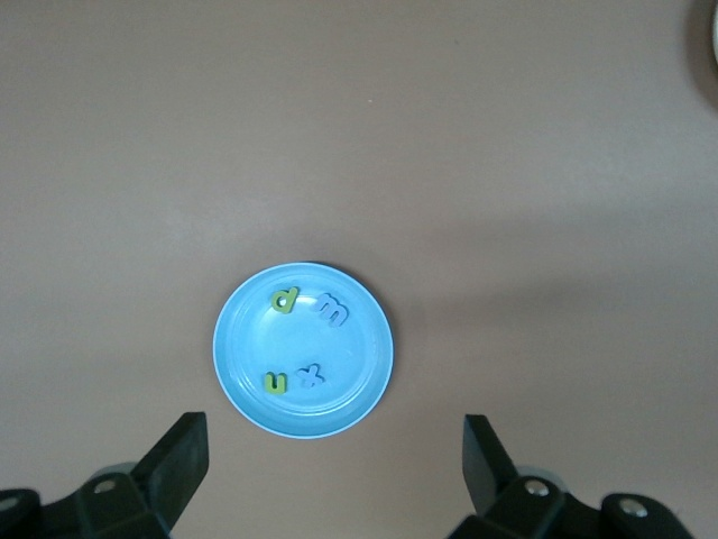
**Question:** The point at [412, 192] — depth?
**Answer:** 0.481m

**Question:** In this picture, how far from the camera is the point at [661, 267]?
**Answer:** 0.481m

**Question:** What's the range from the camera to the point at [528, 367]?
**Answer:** 0.498m

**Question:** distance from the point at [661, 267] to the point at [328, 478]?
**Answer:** 0.454m

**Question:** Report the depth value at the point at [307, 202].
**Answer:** 0.486m

